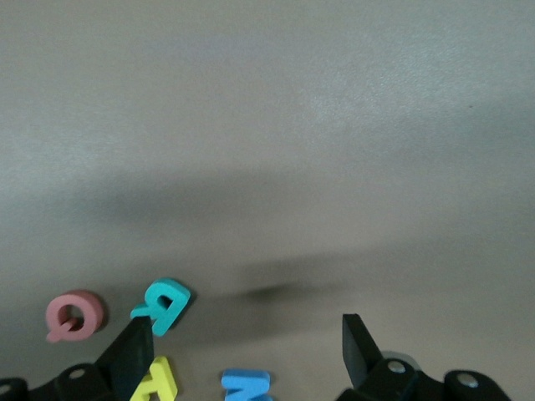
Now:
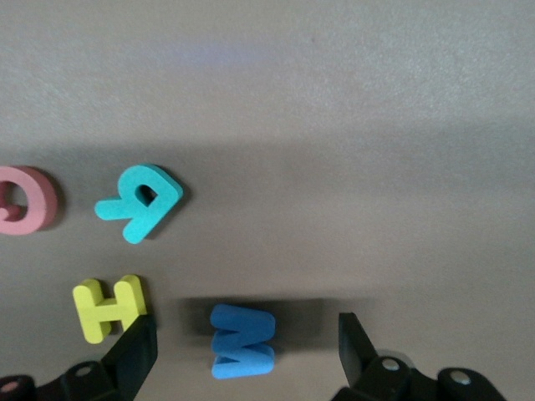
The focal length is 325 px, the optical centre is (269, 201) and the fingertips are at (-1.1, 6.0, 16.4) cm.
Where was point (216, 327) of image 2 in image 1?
[226, 387]
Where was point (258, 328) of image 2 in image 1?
[257, 384]
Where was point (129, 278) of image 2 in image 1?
[159, 359]
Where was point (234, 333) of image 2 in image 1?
[240, 390]
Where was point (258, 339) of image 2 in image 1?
[258, 392]
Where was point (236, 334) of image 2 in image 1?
[241, 391]
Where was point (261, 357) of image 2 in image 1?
out of view
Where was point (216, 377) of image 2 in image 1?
out of view
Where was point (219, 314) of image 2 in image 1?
[227, 377]
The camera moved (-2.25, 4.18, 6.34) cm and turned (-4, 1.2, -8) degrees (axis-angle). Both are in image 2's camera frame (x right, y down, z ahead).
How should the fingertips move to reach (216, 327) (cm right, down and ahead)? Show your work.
In image 1: (226, 387)
Lens distortion: small, but there's too little parallax to triangulate reliably
Depth by eye ≈ 15.7 cm
Right of the camera = (x - centre x) × depth / focal length = (216 - 269) × 15.7 / 325 = -2.6 cm
Down from the camera = (y - centre y) × depth / focal length = (327 - 201) × 15.7 / 325 = 6.1 cm
Offset = (right, down, depth) - fingertips = (-2.6, 6.1, 15.7) - (-1.1, 6.0, 16.4) = (-1.5, 0.1, -0.7) cm
Would the fingertips close on that exact spot? yes
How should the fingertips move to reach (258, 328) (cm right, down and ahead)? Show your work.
In image 1: (257, 384)
Lens distortion: small
With the camera's turn undone = (257, 384) rotated by (4, -1.2, 8) degrees = (228, 352)
Shift in x = 228 - 258 = -30 px
Pixels from centre = 228 - 269 = -41 px
Depth = (focal length × move right - pixels from centre × move ahead) / shift = (325 × (-2.25) - (-41) × 6.34) / (-30) = (-731.25 - (-259.94)) / (-30) = -471.31 / (-30) = 15.7 cm
Right of the camera = (x - centre x) × depth / focal length = (258 - 269) × 15.7 / 325 = -0.5 cm
Down from the camera = (y - centre y) × depth / focal length = (328 - 201) × 15.7 / 325 = 6.1 cm
Offset = (right, down, depth) - fingertips = (-0.5, 6.1, 15.7) - (-1.1, 6.0, 16.4) = (0.6, 0.1, -0.7) cm
Would the fingertips close on that exact spot? yes
